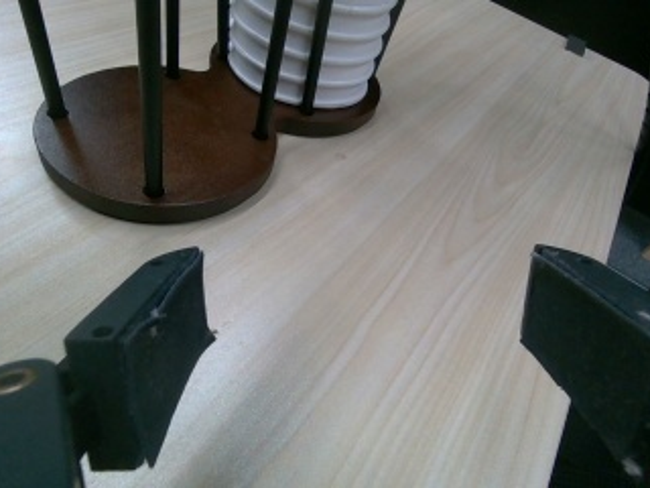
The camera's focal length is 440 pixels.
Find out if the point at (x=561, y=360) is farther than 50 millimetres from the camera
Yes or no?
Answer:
Yes.
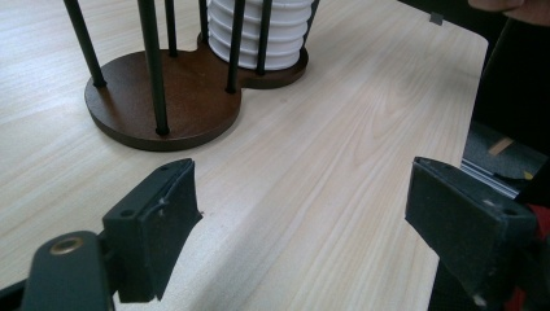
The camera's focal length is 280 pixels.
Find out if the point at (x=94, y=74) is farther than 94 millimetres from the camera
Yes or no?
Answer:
Yes.
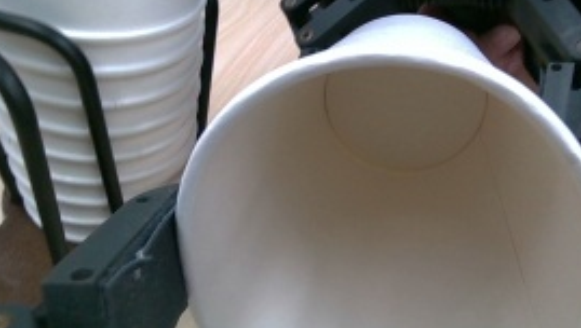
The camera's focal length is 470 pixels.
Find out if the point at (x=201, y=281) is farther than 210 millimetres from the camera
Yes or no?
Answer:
No.
